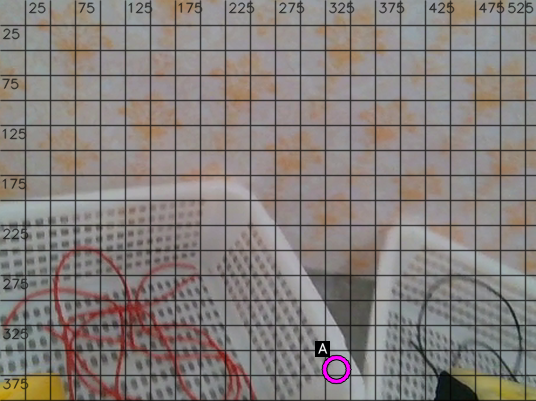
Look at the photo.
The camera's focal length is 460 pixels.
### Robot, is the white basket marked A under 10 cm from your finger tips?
nope

